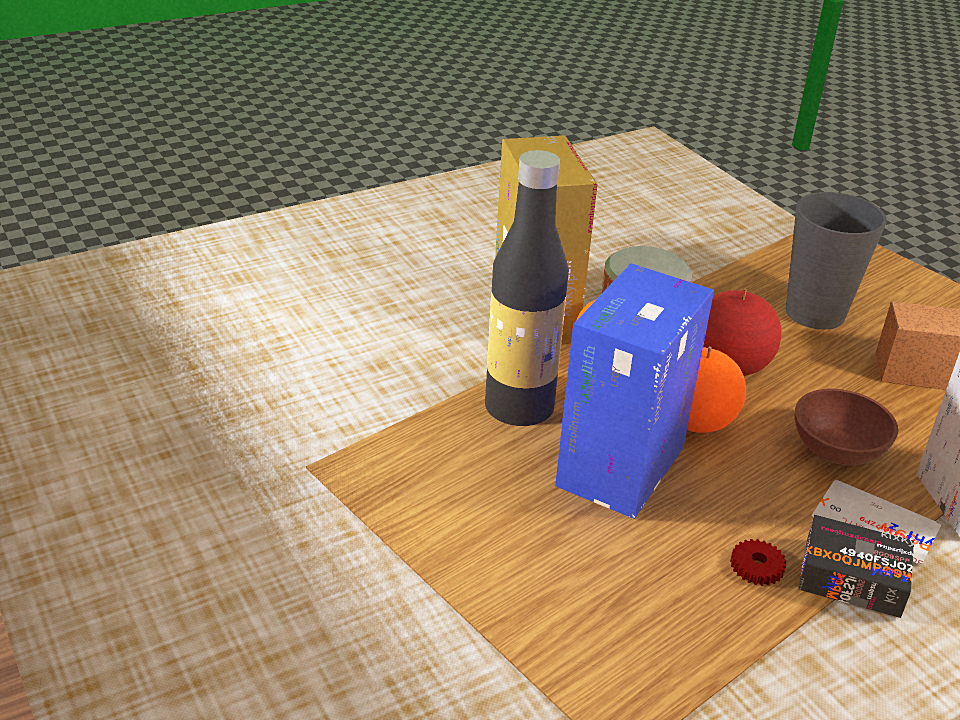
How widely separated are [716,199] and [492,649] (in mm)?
710

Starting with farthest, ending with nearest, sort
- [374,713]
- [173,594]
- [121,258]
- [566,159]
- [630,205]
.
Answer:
[630,205] > [121,258] > [566,159] > [173,594] > [374,713]

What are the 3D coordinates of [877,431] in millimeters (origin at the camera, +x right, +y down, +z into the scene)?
(330, 59, 952)

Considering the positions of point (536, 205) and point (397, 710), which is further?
point (536, 205)

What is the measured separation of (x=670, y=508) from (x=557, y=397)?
0.157 metres

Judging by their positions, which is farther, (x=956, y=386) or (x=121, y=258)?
(x=121, y=258)

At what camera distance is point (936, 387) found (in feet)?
3.374

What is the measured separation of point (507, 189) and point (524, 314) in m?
0.177

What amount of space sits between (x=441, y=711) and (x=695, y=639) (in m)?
0.183

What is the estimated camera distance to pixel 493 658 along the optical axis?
76.4 centimetres

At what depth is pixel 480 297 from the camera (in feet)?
3.681

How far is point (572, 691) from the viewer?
0.743 m

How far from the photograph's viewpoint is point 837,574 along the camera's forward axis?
0.803 m

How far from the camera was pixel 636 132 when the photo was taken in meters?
1.449

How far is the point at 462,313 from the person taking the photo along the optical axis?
1098mm

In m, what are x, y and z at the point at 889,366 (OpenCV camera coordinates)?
(0.366, 0.006, 1.023)

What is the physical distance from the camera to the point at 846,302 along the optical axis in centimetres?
108.3

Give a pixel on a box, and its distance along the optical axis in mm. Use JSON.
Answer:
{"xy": [857, 566], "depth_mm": 807}
